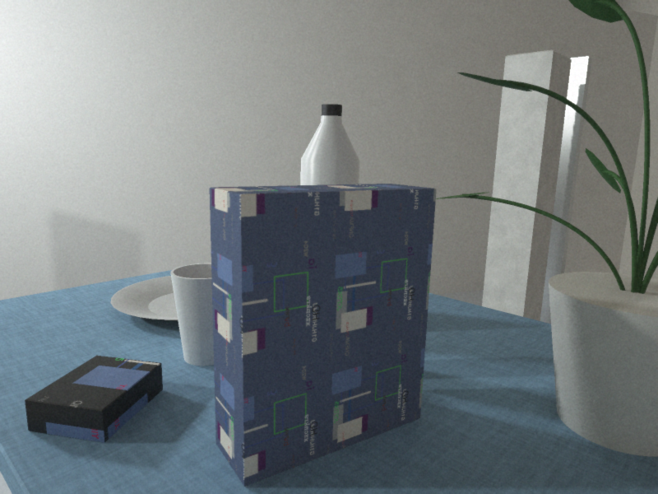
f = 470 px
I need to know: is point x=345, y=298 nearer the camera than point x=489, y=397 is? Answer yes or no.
yes
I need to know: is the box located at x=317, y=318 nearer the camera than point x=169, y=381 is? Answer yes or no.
yes
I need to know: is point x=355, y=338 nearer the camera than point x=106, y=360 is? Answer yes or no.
yes
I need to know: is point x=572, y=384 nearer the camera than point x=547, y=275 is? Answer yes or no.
yes
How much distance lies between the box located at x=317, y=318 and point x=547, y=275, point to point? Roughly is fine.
197 centimetres
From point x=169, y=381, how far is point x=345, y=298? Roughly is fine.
25 centimetres
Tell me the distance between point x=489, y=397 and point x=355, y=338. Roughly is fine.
20 centimetres
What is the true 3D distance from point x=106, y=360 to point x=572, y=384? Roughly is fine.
45 centimetres
